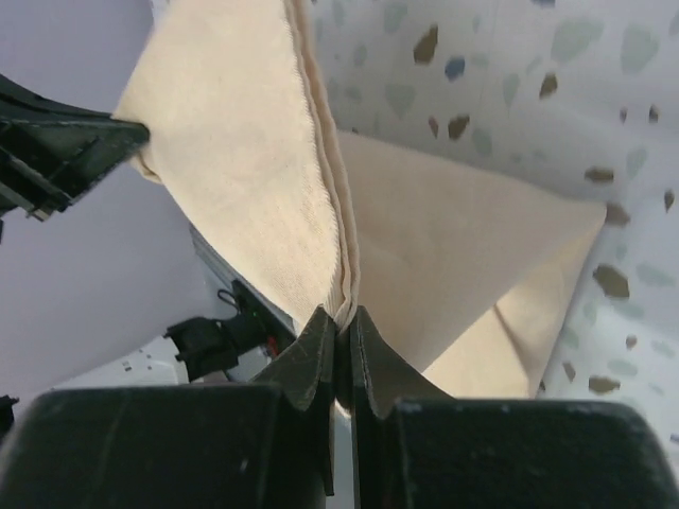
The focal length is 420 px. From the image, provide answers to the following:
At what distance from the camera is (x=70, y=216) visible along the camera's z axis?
69.9 centimetres

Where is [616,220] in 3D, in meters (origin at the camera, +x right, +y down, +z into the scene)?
(0.135, -0.021, 0.208)

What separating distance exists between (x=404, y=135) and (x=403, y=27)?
6.9 centimetres

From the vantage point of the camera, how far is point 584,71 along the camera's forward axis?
194 millimetres

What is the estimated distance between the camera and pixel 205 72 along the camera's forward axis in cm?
23.9

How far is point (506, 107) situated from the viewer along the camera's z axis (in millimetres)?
232

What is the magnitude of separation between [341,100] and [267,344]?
18.07 inches

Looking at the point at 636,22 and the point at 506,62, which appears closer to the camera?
the point at 636,22

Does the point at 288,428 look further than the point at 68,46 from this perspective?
No

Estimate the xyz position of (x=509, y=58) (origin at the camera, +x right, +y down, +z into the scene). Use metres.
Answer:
(0.086, -0.108, 0.220)

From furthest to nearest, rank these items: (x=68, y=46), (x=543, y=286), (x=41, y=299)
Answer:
(x=41, y=299)
(x=68, y=46)
(x=543, y=286)

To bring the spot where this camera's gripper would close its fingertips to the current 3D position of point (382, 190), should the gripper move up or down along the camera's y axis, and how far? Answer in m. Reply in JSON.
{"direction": "up", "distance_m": 0.060}

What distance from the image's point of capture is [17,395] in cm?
79.0

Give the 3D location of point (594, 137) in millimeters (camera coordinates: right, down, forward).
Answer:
(120, -60, 201)

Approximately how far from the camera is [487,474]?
30mm

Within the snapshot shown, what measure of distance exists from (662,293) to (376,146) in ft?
0.600

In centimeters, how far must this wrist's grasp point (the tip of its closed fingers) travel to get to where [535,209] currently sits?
13.2

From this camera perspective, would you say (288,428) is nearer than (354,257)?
Yes

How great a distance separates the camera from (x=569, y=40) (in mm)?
194

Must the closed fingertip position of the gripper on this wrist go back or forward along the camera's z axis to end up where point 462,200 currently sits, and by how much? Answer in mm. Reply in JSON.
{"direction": "forward", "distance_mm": 88}

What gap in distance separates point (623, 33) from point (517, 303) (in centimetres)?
15.2

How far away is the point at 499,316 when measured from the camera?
0.905 feet

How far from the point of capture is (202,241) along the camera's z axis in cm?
82.7

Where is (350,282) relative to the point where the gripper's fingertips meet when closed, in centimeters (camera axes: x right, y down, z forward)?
(0.2, -1.1, -1.4)

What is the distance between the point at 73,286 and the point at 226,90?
2.306ft

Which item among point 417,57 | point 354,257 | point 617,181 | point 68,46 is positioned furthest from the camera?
point 68,46

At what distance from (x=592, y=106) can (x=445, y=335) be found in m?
0.131
